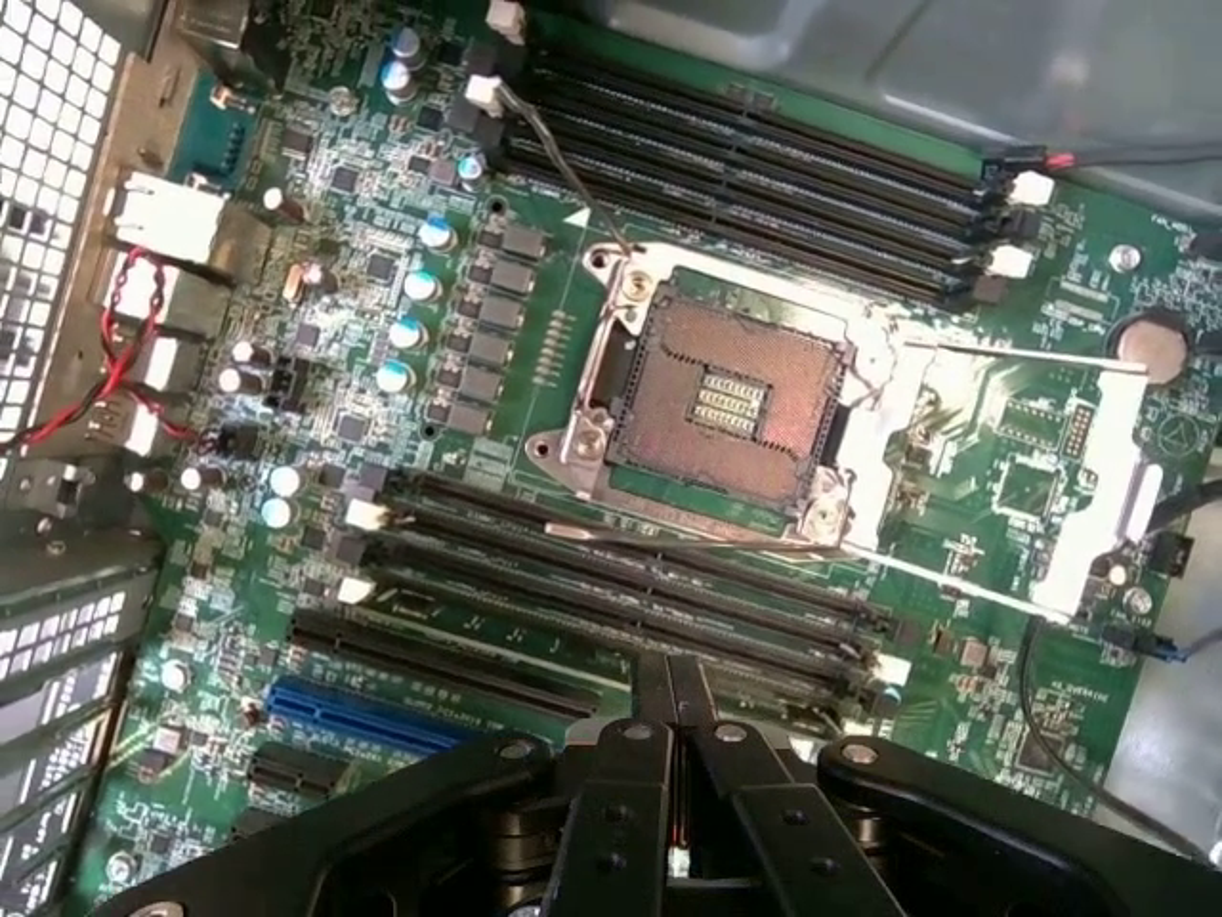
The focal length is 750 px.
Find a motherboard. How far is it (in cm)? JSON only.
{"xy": [871, 367], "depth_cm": 21.3}
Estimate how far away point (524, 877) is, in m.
0.10
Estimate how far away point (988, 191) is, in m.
0.21
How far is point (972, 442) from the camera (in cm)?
21.8
